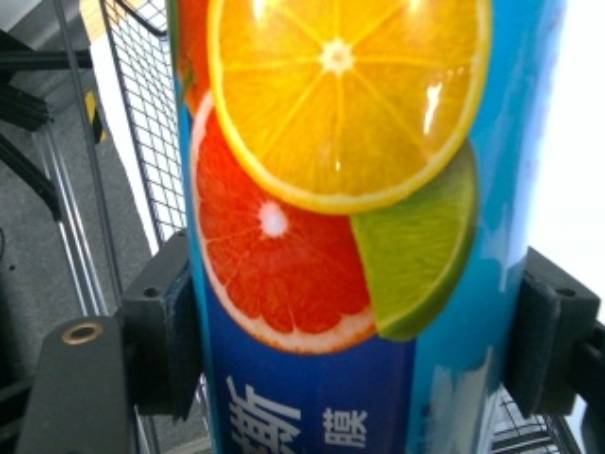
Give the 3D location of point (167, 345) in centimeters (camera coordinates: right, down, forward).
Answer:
(-2.4, 2.1, 7.1)

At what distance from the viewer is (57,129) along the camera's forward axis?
121.0 centimetres

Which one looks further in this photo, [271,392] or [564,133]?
[564,133]

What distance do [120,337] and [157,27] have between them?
0.350m

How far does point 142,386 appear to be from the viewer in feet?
0.241

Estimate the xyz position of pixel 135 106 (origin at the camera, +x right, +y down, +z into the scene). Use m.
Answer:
(-0.121, -0.087, 0.294)

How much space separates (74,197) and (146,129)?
1000 mm

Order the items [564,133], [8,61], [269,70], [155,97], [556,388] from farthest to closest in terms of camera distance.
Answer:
[8,61]
[155,97]
[564,133]
[556,388]
[269,70]

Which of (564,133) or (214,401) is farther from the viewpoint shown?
(564,133)

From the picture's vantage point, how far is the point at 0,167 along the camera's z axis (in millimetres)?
1269

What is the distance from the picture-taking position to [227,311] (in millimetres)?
66

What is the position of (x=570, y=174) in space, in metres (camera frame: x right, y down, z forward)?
(0.151, -0.029, 0.232)

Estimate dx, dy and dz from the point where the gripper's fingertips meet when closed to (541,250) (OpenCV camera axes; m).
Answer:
(0.127, 0.006, 0.118)

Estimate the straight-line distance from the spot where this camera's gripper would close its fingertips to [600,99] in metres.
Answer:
0.215

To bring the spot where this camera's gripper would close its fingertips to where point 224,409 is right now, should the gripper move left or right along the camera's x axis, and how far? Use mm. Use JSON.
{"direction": "left", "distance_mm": 22}

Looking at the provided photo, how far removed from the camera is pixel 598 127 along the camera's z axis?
231 mm

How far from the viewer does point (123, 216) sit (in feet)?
3.504

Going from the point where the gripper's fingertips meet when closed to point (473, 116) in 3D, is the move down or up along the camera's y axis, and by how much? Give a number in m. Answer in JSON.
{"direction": "up", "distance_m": 0.022}

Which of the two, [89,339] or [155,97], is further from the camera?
[155,97]

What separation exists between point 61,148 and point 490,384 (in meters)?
1.367

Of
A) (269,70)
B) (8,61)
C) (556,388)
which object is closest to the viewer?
(269,70)

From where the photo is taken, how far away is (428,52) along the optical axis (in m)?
0.049

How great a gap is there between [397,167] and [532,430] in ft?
0.742

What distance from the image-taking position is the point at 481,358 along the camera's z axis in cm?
6.7

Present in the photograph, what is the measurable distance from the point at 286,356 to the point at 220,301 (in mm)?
14

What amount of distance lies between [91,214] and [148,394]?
3.848 feet

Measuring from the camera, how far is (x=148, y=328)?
71 mm
